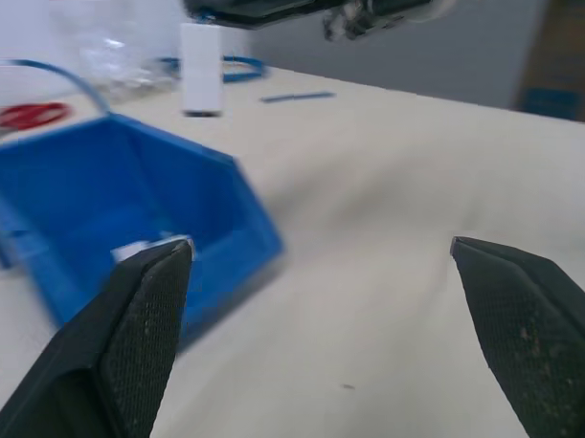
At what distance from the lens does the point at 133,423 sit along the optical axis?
0.07 metres

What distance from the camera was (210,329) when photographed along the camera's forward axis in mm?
234

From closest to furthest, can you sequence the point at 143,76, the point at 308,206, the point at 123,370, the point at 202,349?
the point at 123,370 < the point at 202,349 < the point at 308,206 < the point at 143,76

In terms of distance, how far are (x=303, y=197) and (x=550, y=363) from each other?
0.30 metres

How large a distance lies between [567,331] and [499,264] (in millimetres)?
21

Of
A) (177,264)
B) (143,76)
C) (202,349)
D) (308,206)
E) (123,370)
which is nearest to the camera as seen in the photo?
(123,370)

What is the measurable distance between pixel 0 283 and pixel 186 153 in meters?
0.15

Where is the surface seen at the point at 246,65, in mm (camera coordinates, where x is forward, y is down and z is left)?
(725, -297, 89)

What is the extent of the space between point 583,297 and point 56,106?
2.185 ft

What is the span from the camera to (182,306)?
9.6 centimetres

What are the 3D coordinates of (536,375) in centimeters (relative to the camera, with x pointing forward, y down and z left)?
(6.8, 2.9, -4.5)

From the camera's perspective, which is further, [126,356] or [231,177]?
[231,177]

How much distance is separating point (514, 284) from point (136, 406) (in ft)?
0.25

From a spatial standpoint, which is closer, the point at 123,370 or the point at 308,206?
the point at 123,370

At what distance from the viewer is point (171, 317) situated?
0.09m

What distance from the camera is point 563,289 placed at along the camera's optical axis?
0.07 meters

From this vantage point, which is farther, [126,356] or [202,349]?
[202,349]

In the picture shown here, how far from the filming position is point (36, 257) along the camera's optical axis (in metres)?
0.20

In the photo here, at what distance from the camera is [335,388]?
19.5cm

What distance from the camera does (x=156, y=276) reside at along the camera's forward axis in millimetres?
77

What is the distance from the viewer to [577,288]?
0.222 ft

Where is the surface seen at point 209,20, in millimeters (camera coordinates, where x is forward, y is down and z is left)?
(175, -93, 39)
